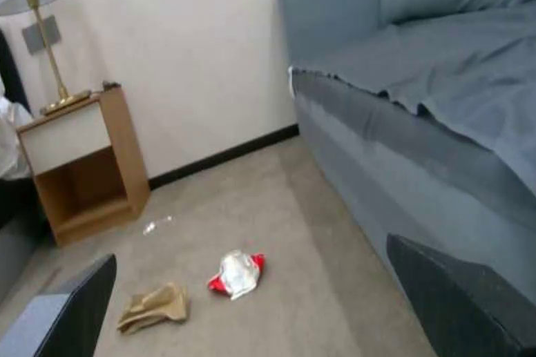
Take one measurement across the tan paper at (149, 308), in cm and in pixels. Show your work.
Real span ≈ 16.9 cm
Edges: (122, 314), (188, 300)
Span in pixels = √((188 - 122)² + (314 - 300)²) = 67 px
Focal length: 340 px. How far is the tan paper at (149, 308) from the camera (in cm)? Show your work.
Depth = focal length · real span / span in pixels = 340 · 16.9 / 67 = 85.8 cm
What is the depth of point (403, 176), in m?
0.484
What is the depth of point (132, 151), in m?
1.663
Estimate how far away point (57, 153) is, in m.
1.454
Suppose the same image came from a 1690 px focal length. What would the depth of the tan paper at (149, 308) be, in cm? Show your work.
Depth = focal length · real span / span in pixels = 1690 · 16.9 / 67 = 426.3 cm
